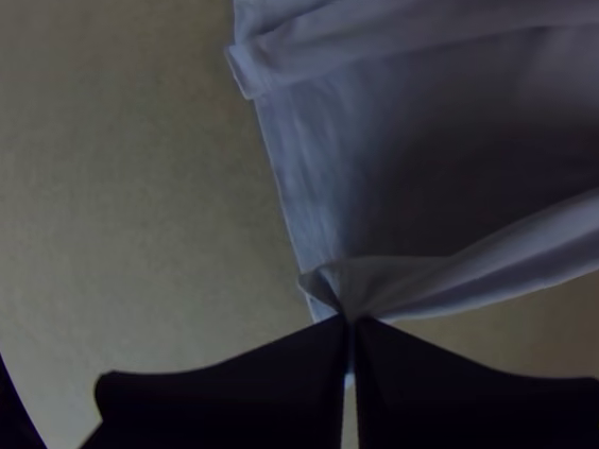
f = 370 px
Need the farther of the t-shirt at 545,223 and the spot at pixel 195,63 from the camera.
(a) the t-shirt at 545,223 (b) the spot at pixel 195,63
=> b
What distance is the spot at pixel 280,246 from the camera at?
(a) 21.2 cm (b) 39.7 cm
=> a
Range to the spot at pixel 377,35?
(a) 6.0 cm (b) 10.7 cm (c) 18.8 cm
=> c
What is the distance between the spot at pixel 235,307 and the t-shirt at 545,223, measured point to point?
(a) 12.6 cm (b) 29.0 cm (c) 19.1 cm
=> c
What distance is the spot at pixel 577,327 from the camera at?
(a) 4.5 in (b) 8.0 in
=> b
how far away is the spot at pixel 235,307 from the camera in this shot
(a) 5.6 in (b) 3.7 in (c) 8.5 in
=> c
